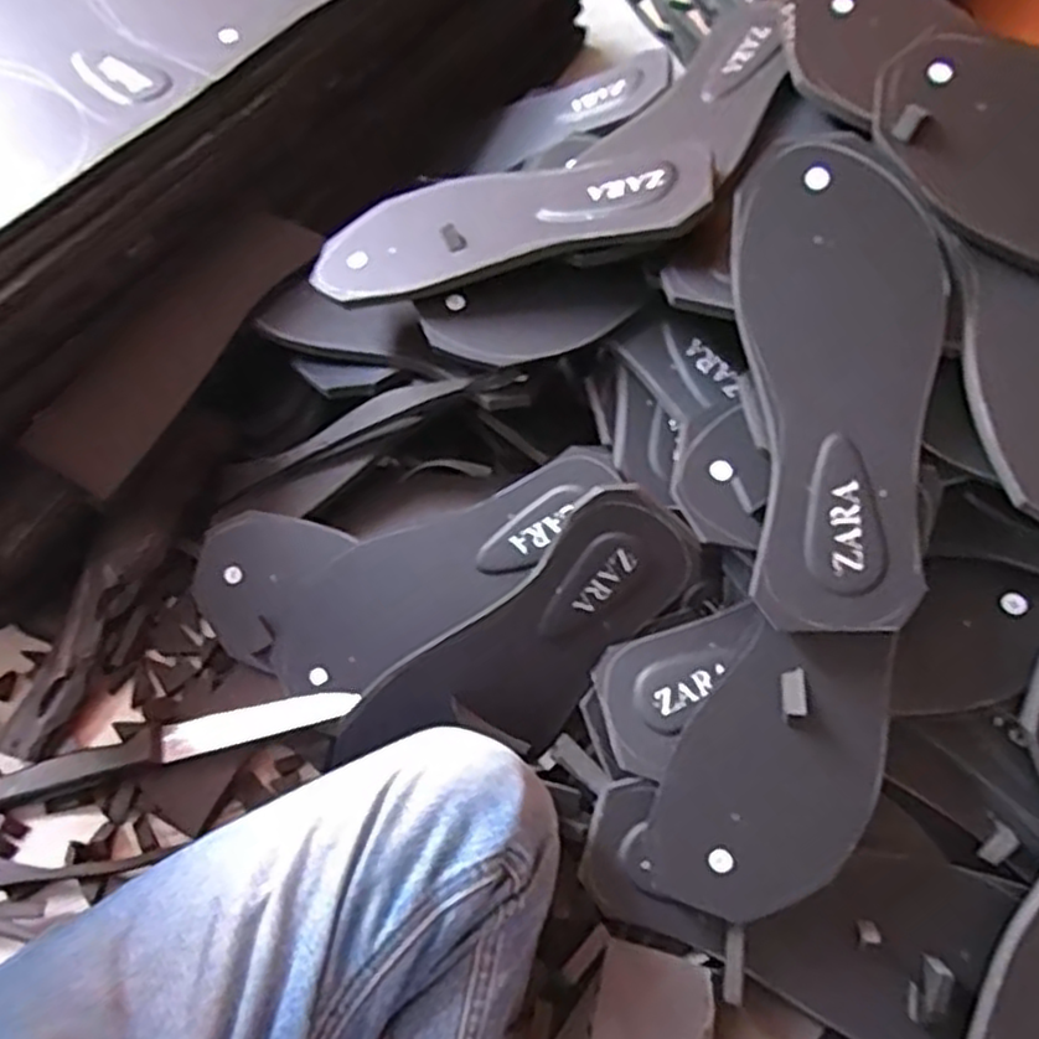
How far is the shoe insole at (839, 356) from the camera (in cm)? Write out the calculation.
Edge pixels: (839, 140), (839, 631)
Actual size ≈ 25.2 cm
Size in pixels = 631 − 140 = 491 px
Focal length ≈ 830 px
Depth = focal length × actual size / size in pixels = 830 × 25.2 / 491 = 42.6 cm
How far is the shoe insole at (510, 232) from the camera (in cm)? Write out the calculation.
Edge pixels: (312, 268), (713, 172)
Actual size ≈ 25.4 cm
Size in pixels = √((713 − 312)² + (268 − 172)²) = 412 px
Depth = focal length × actual size / size in pixels = 830 × 25.4 / 412 = 51.2 cm
